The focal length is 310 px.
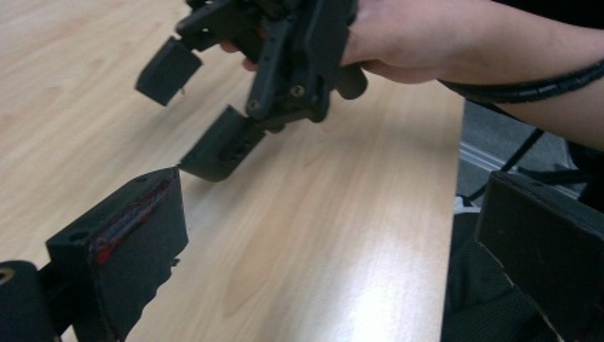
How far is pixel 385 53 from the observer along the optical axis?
0.587 ft

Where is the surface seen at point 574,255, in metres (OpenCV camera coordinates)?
(0.056, 0.017, 0.063)

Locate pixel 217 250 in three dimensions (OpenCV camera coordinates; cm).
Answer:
(-5.6, 5.2, 20.4)

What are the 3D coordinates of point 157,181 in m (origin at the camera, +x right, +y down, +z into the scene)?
(-0.036, 0.003, 0.077)

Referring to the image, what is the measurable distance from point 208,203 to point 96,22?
26.3cm

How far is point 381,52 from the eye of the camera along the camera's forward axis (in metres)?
0.177

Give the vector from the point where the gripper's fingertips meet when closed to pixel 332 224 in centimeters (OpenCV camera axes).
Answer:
(1.3, 3.2, 11.6)

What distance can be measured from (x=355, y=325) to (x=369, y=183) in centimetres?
11.3

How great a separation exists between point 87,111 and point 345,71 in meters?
0.213

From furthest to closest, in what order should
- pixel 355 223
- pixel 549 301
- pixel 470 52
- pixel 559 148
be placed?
pixel 559 148, pixel 355 223, pixel 470 52, pixel 549 301

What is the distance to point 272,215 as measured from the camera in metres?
0.226

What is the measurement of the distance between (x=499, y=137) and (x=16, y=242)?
4.774 ft

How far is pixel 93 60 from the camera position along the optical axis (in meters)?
0.294

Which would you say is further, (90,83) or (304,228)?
(90,83)

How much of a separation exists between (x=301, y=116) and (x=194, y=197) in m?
0.124

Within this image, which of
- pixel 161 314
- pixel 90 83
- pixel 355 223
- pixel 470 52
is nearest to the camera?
pixel 161 314

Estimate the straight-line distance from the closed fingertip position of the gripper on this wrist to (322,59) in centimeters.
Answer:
6.4

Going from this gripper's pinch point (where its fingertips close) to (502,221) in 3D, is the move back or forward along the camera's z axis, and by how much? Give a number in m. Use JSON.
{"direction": "back", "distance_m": 0.031}

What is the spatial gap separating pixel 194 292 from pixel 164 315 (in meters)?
0.019

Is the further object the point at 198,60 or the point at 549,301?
the point at 198,60

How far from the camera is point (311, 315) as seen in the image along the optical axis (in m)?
0.188

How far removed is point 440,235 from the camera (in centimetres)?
23.9

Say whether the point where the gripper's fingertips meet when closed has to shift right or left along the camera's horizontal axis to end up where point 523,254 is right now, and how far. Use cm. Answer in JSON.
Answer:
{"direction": "right", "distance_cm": 4.5}

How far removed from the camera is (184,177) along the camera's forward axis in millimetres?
233

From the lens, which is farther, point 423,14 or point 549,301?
point 423,14

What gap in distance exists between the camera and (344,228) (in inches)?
9.03

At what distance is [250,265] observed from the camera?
20.1 centimetres
